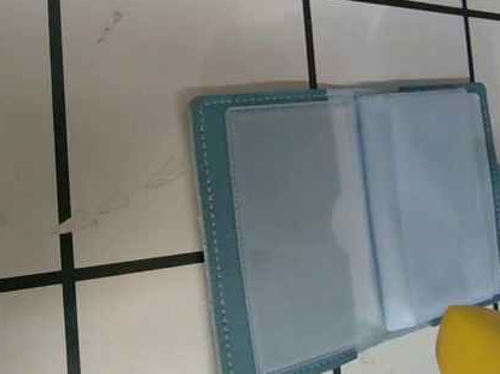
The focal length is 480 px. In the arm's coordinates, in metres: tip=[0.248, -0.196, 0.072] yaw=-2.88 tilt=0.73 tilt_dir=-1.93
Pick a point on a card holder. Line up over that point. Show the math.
Card holder: pixel (354, 238)
Going straight down, the gripper lands at: (109, 284)
Offset right in the image ≈ 0.092 m
Offset up in the image ≈ 0.013 m
Image right, in the arm's axes = (cos(yaw), sin(yaw)) = (cos(-2.88), sin(-2.88)) = (-0.966, -0.259)
Image up, in the arm's axes = (-sin(yaw), cos(yaw)) = (0.259, -0.966)
Move = offset right × image right + offset up × image up = 0.092 × (-0.966, -0.259) + 0.013 × (0.259, -0.966) = (-0.086, -0.036) m
Goal = tip + move = (0.248, -0.196) + (-0.086, -0.036) = (0.162, -0.232) m
Length of the move = √((-0.086)² + (-0.036)²) = 0.093 m
Lined up already (within 0.02 m)? 0.093 ≥ 0.02, so no
